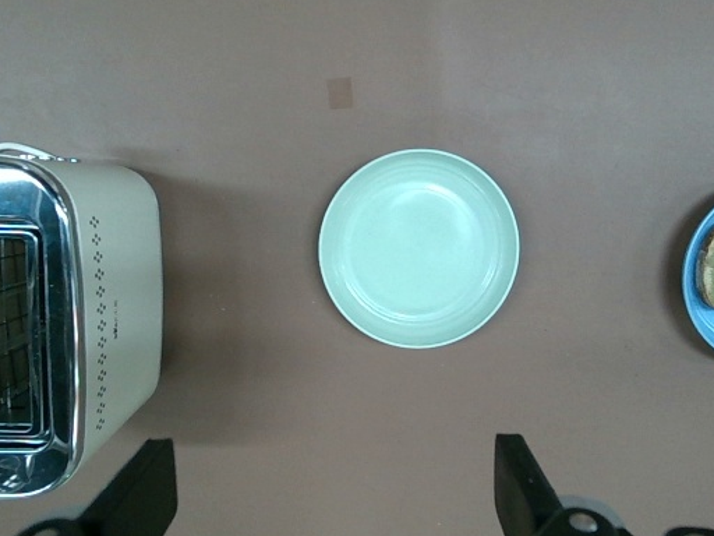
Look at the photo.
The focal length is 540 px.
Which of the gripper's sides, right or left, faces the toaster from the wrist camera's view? left
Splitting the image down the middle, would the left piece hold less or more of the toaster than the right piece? more
